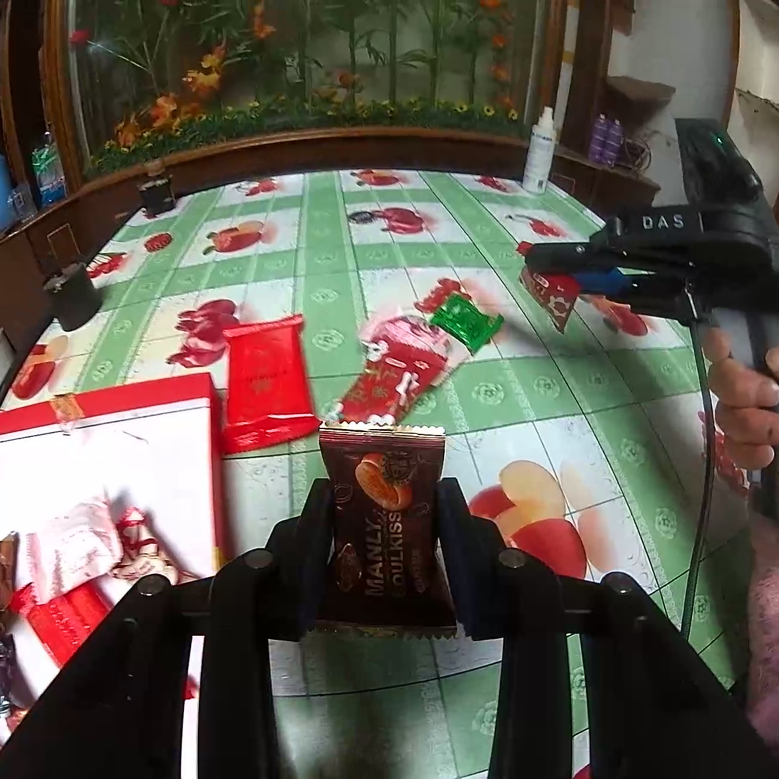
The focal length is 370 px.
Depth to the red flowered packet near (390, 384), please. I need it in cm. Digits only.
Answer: 21.4
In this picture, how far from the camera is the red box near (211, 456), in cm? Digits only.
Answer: 17.4
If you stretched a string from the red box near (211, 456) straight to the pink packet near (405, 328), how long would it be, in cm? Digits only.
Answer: 14.7
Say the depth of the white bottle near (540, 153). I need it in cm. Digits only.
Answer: 51.3
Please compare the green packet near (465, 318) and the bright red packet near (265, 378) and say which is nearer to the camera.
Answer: bright red packet
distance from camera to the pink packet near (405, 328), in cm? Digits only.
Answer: 24.6
